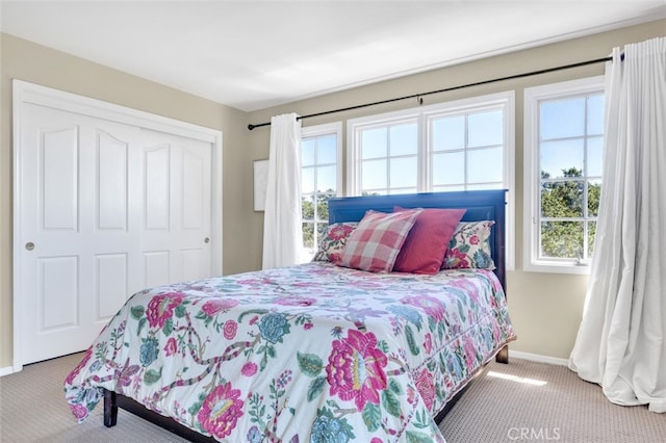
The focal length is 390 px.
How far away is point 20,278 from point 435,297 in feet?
9.31

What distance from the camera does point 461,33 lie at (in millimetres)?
2719

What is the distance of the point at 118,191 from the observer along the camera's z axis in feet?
11.0

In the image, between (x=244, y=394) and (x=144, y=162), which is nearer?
(x=244, y=394)

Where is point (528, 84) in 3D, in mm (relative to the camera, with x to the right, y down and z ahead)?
(1459, -1024, 2934)

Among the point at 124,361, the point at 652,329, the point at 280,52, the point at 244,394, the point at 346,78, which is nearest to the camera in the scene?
the point at 244,394

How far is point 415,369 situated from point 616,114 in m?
2.23

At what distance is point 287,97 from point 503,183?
2304mm

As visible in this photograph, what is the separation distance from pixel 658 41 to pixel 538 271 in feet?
5.30

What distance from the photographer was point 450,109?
10.8 ft

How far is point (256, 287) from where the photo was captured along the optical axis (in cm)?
198

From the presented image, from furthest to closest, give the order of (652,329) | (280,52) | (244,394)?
(280,52), (652,329), (244,394)

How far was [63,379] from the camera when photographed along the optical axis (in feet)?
8.36

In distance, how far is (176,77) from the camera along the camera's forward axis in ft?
11.6

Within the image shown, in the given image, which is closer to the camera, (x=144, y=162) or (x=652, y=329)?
(x=652, y=329)

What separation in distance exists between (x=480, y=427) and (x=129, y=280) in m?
2.98

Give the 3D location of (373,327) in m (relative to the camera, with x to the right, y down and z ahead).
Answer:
(0.13, 0.35, 1.29)

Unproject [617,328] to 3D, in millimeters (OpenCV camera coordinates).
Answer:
(1671, 626, 2303)

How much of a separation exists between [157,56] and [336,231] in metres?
1.98

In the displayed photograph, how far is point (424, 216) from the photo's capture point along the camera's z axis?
2.76 meters

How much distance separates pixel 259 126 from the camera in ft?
14.6

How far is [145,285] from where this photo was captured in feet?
11.8

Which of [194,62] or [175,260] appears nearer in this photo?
[194,62]
